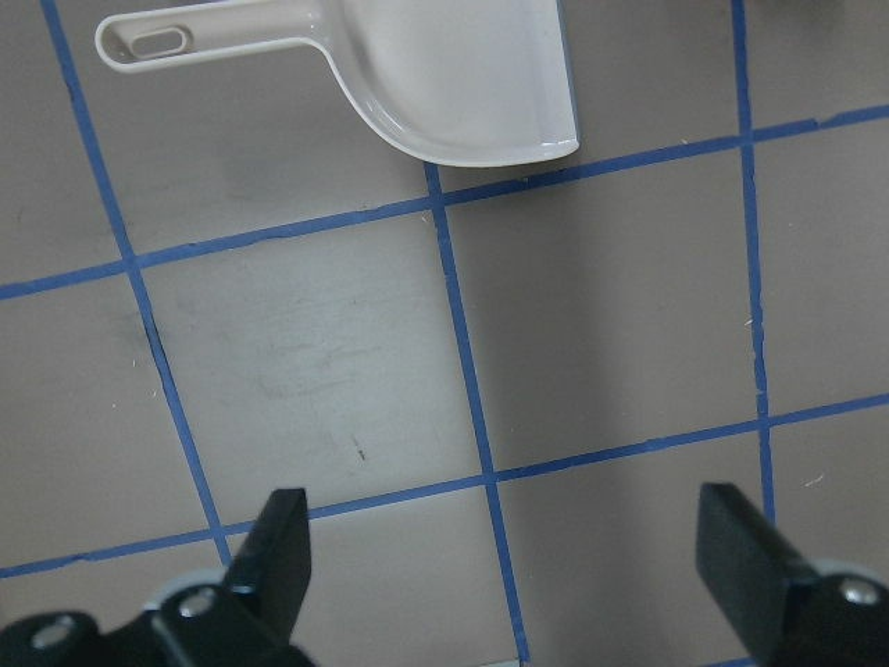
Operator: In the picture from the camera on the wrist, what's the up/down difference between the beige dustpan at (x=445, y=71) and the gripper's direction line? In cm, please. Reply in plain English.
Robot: 15.7cm up in the wrist view.
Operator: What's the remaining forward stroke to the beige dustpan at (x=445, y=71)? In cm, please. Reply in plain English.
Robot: Close to 34.2cm.
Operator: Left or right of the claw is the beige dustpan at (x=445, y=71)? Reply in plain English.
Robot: Hmm, left.
